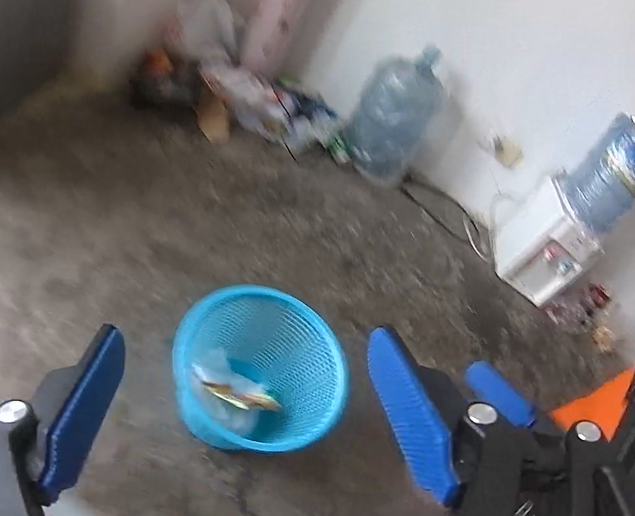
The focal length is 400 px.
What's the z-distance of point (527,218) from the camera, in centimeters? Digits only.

136.4

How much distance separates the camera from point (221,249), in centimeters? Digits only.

90.5

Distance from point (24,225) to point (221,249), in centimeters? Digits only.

45.2

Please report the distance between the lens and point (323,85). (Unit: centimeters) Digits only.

146.4

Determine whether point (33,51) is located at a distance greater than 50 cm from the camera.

Yes

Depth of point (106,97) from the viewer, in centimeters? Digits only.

102.5

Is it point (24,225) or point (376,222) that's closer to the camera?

point (24,225)

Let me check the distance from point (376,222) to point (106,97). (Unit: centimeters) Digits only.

91.3

